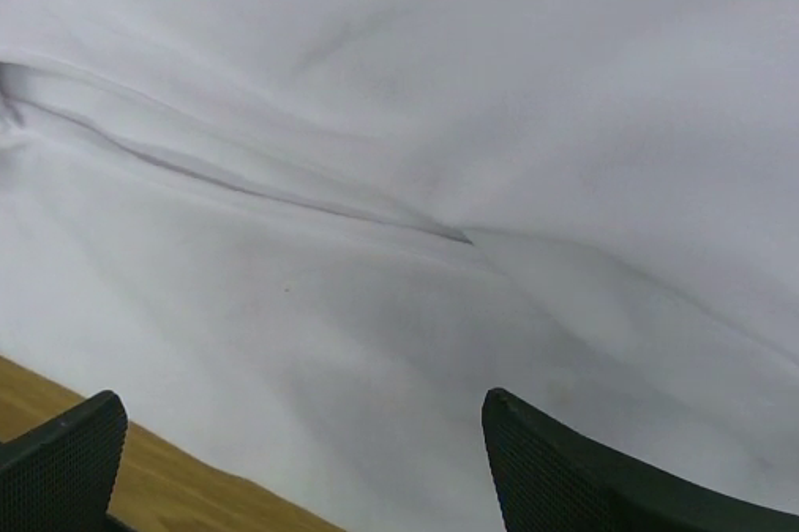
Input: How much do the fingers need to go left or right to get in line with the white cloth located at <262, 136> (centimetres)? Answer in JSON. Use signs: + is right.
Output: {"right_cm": -1.3}
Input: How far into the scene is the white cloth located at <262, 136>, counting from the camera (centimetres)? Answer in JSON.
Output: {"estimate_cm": 19.2}
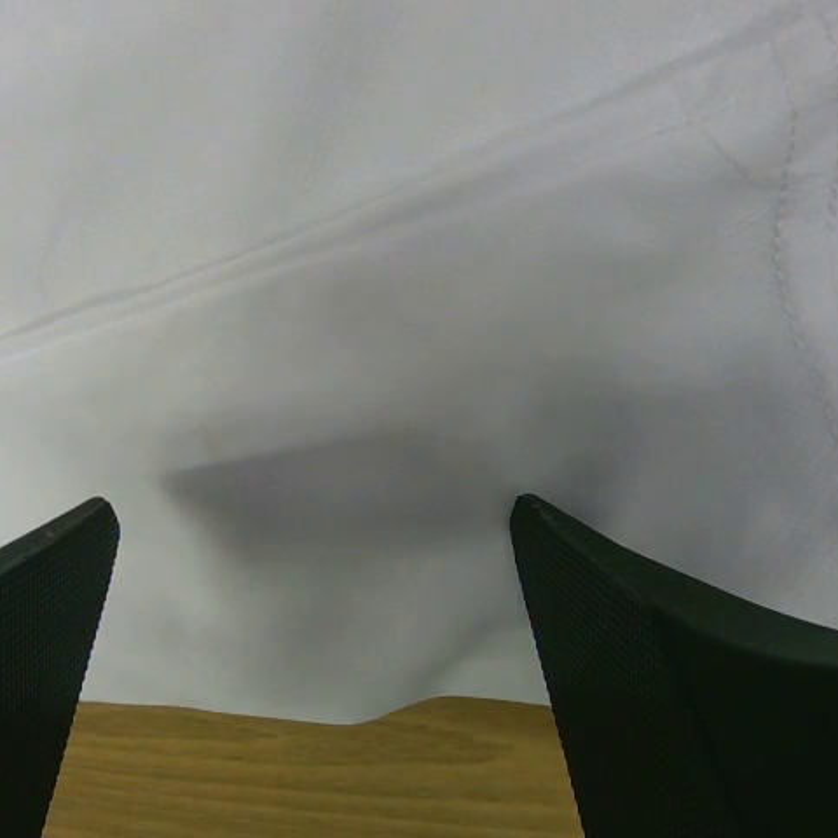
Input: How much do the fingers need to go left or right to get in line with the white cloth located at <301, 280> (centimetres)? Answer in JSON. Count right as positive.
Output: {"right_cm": -0.2}
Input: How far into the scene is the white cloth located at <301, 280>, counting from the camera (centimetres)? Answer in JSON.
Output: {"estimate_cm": 15.1}
